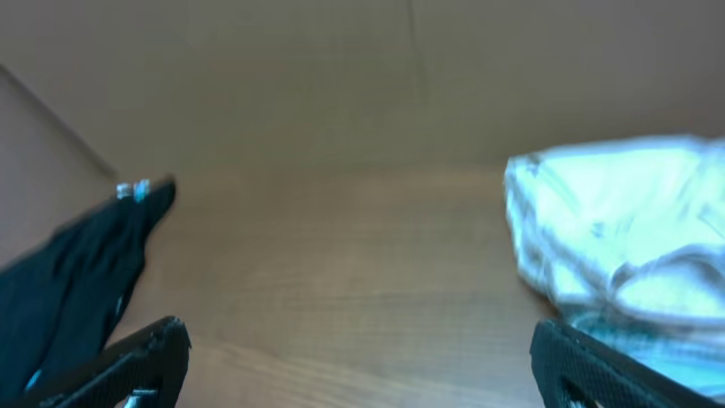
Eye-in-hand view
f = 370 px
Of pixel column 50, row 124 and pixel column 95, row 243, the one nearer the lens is pixel column 95, row 243.
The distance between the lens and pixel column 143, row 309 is 0.574 metres.
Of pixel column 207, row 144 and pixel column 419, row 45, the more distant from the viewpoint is pixel column 207, row 144.
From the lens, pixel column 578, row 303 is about 0.349 metres away.
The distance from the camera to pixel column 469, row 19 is 0.465 metres.
